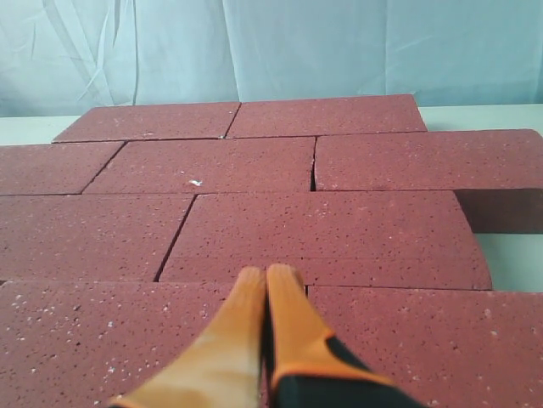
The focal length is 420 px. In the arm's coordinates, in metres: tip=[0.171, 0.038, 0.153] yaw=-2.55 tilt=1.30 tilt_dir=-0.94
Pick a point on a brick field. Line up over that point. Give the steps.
Brick field: pixel (322, 226)
Spot straight below the gripper: below the image
Error right in the image: about 0.029 m
Error up in the image: about 0.183 m
Image right, in the arm's axes = (cos(yaw), sin(yaw)) = (cos(-2.55), sin(-2.55)) = (-0.830, -0.558)
Image up, in the arm's axes = (-sin(yaw), cos(yaw)) = (0.558, -0.830)
Move = error right * image right + error up * image up = 0.029 * (-0.830, -0.558) + 0.183 * (0.558, -0.830) = (0.078, -0.168) m
Goal = tip + move = (0.171, 0.038) + (0.078, -0.168) = (0.249, -0.130) m
Distance to move = sqrt(0.078^2 + (-0.168)^2) = 0.185 m
Lined up before the move (within 0.02 m)? 0.185 >= 0.02, so no
